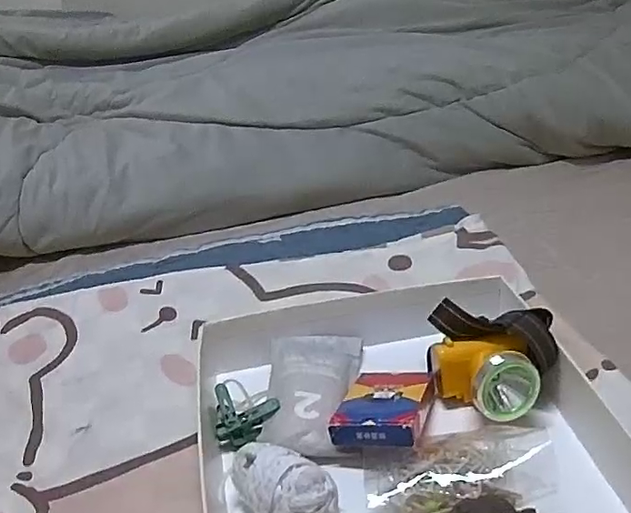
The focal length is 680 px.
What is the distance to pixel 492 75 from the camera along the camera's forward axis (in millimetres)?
929

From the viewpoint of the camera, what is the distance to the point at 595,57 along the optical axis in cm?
97.7

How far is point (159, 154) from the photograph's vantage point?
87.0 centimetres

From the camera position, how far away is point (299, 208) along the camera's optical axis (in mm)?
881

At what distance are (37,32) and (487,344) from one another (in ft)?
3.00

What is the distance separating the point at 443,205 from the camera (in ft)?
2.80

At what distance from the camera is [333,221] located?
2.697 ft

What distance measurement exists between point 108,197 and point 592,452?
2.140ft

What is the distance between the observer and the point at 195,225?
34.05 inches

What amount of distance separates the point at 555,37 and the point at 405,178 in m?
0.38

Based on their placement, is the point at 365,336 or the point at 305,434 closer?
the point at 305,434

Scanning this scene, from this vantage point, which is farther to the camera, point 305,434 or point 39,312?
point 39,312

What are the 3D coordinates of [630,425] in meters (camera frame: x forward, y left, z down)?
(0.431, -0.222, 0.116)

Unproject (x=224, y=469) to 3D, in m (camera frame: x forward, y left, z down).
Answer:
(0.473, 0.070, 0.150)

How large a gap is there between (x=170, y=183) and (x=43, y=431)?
1.300 feet

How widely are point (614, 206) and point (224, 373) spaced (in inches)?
21.96

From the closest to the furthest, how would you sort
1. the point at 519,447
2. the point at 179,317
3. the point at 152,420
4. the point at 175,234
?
the point at 519,447 < the point at 152,420 < the point at 179,317 < the point at 175,234

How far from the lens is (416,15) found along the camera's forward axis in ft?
3.66

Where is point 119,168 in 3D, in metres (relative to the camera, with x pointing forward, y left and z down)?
(0.858, 0.257, -0.120)

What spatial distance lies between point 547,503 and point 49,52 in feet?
3.28

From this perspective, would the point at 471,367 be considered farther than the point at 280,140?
No

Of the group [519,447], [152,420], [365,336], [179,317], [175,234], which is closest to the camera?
[519,447]

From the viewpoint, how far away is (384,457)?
452mm
